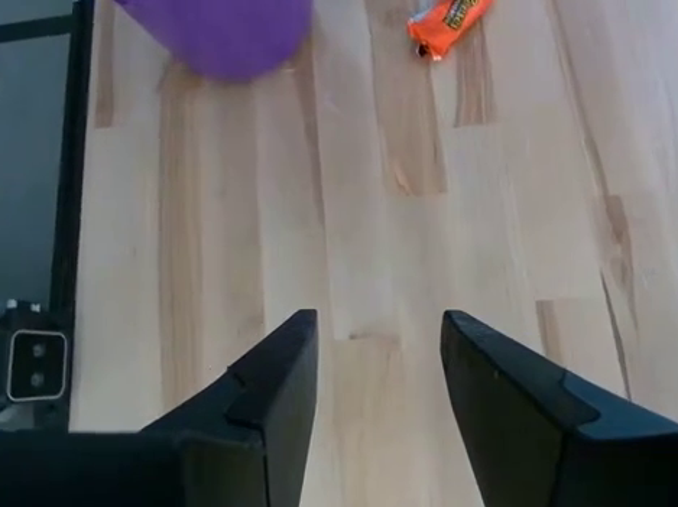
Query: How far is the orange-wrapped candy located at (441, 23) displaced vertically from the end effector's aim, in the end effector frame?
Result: Up: 9.7 cm
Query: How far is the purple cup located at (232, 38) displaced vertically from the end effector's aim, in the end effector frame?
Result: Up: 8.3 cm
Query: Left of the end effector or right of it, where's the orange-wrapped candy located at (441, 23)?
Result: Right
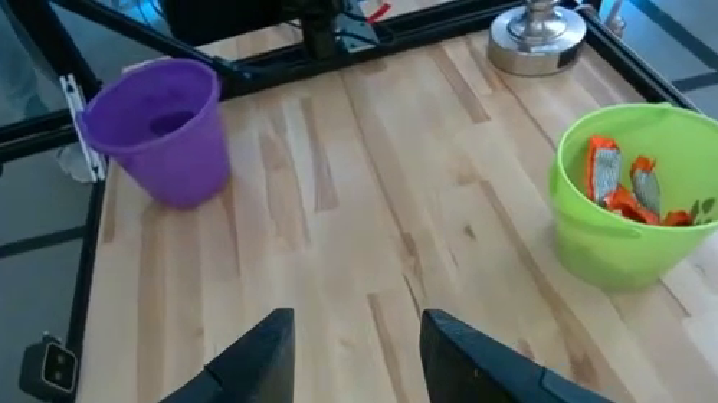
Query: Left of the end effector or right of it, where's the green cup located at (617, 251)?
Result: Right
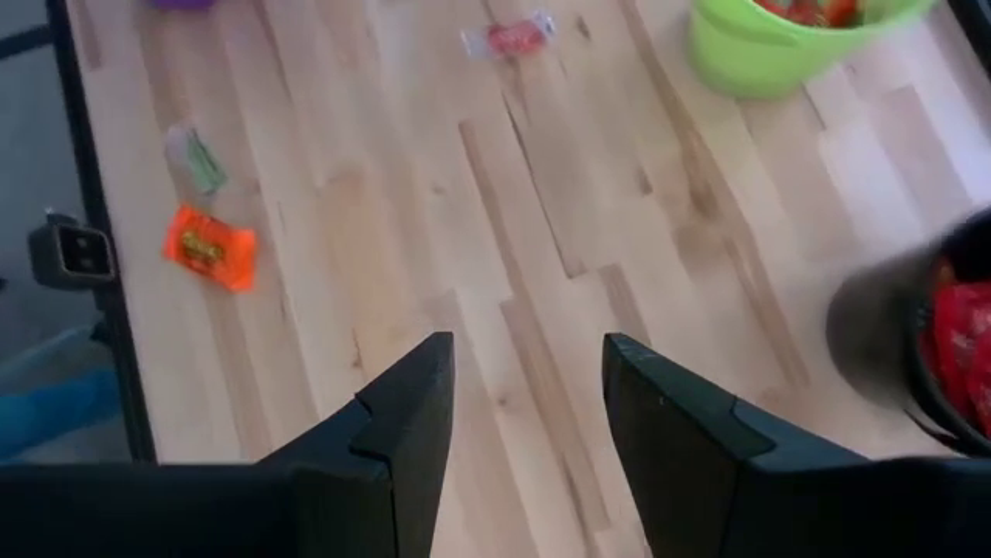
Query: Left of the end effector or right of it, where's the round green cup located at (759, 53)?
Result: Right
